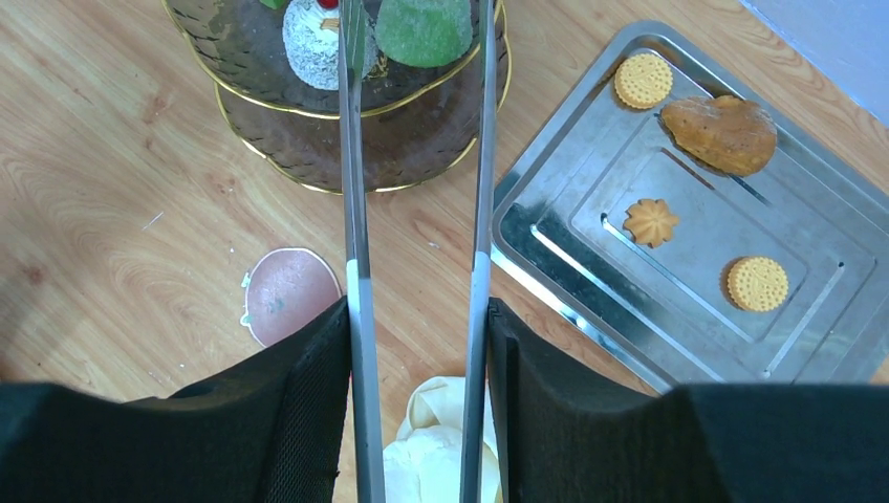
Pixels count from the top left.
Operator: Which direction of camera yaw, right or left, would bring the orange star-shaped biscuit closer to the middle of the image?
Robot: Right
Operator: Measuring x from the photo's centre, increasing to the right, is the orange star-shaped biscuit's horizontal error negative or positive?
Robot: Positive
